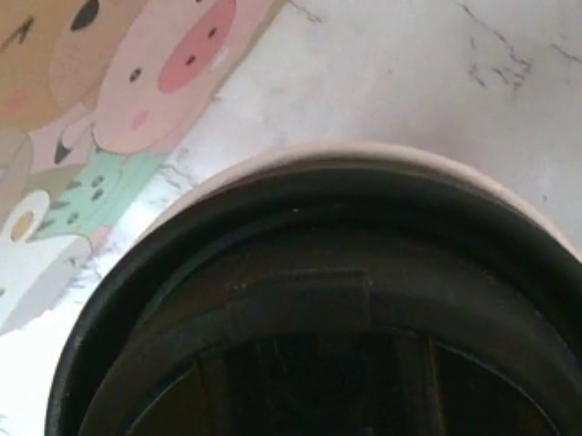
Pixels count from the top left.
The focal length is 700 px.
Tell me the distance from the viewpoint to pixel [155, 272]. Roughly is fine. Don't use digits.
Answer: Ten centimetres.
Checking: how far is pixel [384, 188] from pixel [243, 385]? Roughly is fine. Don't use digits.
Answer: Three centimetres.
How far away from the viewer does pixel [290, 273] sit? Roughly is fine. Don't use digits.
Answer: Eight centimetres.
